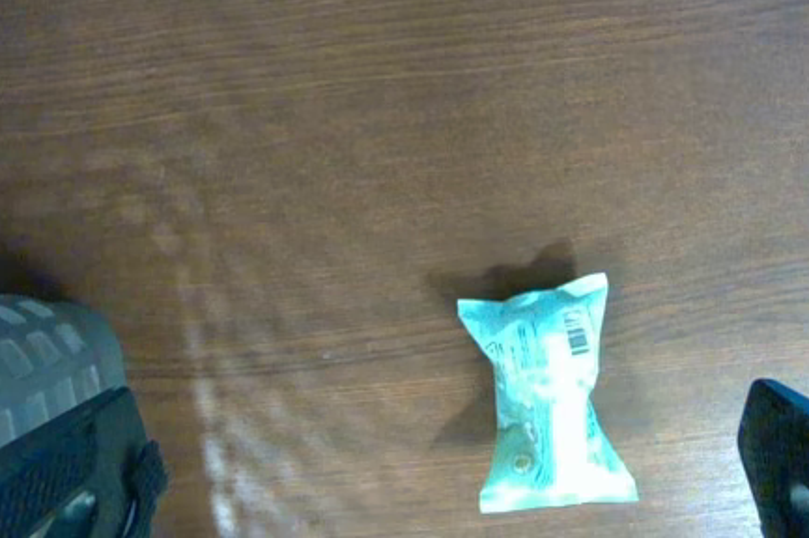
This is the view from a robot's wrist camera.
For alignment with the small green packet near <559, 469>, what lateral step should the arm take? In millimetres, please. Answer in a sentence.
Lining my fingers up with the small green packet near <559, 469> takes a sideways move of 60 mm right.
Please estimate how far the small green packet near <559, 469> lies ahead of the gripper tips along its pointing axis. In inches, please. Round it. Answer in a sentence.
The small green packet near <559, 469> lies ahead of the gripper tips, along the gripper axis, by 6 in.
